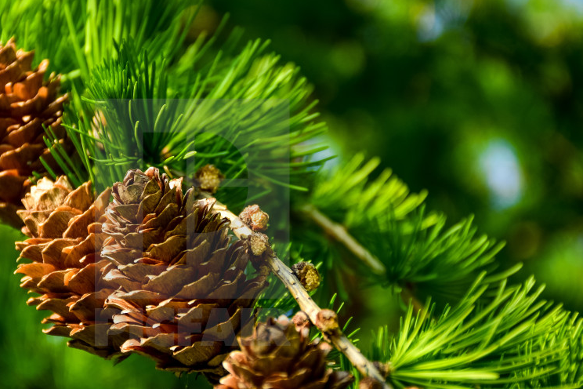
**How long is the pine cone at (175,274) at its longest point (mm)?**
31

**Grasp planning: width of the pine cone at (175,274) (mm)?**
21

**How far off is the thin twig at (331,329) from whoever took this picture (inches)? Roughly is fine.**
5

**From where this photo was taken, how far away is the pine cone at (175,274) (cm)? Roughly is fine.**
12

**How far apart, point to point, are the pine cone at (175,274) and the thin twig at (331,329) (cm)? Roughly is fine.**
2

